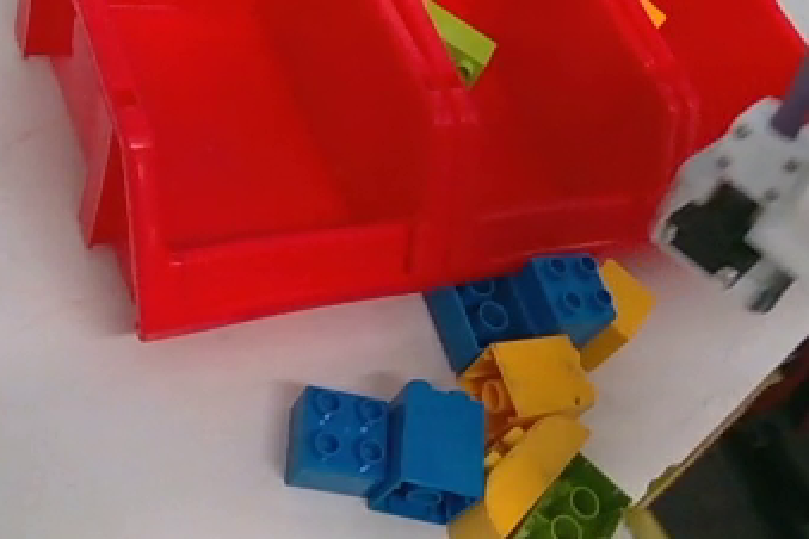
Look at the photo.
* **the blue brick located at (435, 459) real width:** 1.4 in.
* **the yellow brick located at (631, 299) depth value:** 16.0 in.
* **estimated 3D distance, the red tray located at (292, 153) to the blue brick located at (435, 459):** 6.1 in.
